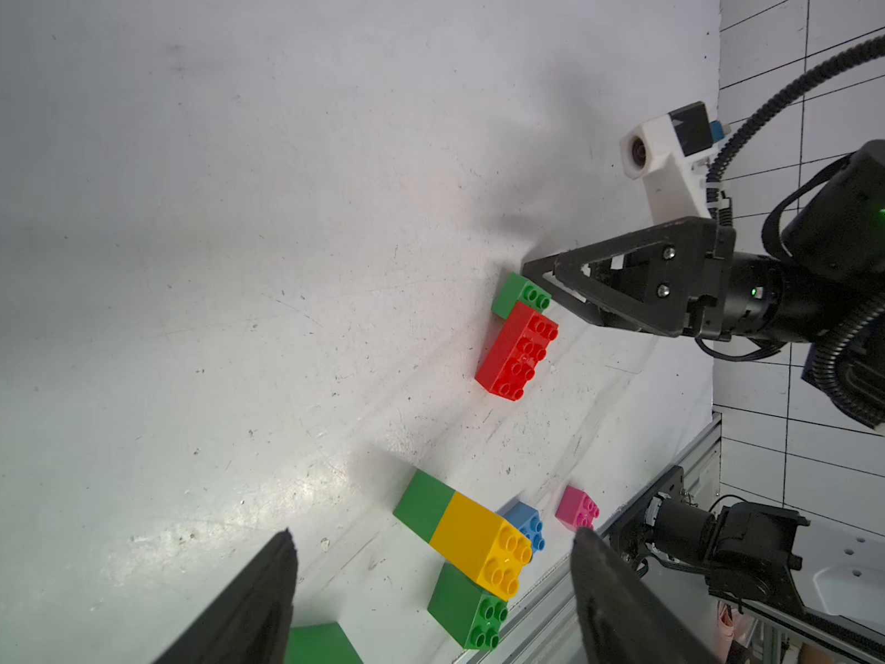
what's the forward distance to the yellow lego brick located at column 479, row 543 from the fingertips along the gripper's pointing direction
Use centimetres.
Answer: 6 cm.
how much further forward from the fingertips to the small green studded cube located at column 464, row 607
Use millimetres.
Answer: 80 mm.
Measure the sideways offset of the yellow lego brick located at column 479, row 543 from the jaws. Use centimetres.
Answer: Right: 3 cm.
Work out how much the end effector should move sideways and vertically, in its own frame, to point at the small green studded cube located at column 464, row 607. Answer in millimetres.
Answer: Right: 30 mm, down: 172 mm.
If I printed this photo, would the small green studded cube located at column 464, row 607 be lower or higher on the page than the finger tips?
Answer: Lower.
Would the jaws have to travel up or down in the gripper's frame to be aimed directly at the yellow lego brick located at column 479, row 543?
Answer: Down.
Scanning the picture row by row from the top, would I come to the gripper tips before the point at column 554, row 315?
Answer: No.
